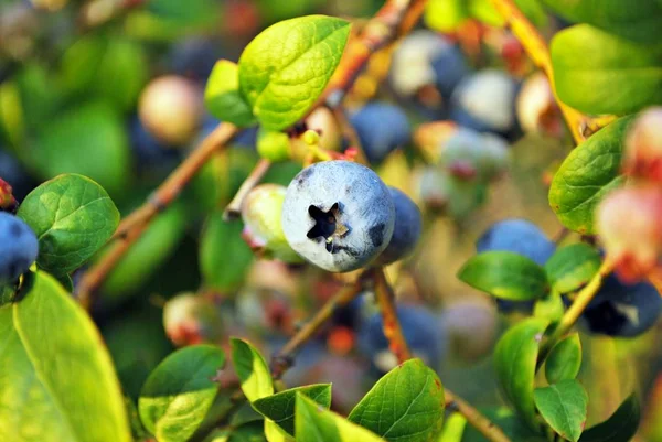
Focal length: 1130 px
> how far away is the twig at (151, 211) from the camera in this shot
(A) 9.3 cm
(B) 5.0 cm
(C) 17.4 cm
C
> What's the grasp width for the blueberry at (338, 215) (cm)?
1.4 cm
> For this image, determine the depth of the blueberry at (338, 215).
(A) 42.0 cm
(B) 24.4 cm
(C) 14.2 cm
C
